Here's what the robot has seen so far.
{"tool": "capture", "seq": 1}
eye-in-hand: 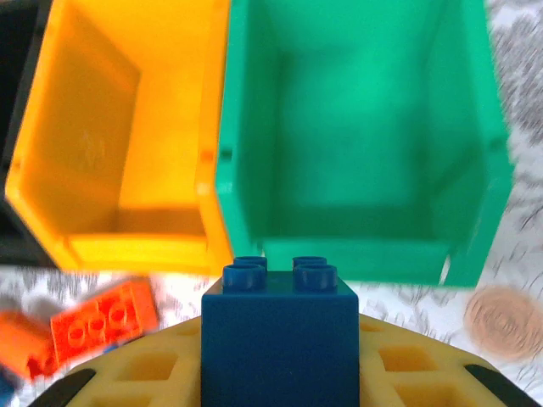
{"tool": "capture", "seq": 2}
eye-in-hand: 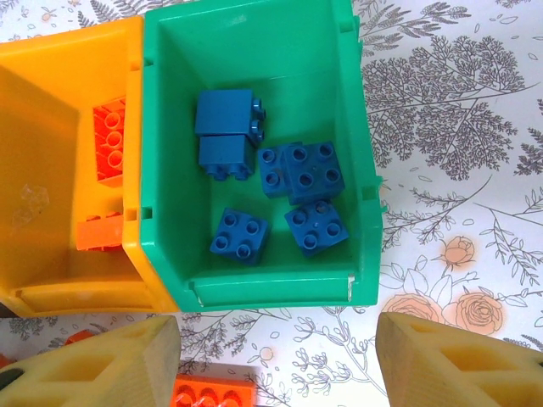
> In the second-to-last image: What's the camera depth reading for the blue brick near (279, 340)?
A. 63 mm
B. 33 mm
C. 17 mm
A. 63 mm
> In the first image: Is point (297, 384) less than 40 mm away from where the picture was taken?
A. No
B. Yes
A. No
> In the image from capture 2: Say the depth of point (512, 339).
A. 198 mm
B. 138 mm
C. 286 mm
A. 198 mm
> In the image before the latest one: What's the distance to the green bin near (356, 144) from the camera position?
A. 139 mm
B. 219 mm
B. 219 mm
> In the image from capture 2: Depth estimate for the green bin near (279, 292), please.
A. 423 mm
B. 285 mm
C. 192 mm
C. 192 mm
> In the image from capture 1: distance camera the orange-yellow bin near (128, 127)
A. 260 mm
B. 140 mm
A. 260 mm
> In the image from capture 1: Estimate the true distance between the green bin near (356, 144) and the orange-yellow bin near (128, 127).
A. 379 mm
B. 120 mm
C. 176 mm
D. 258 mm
C. 176 mm
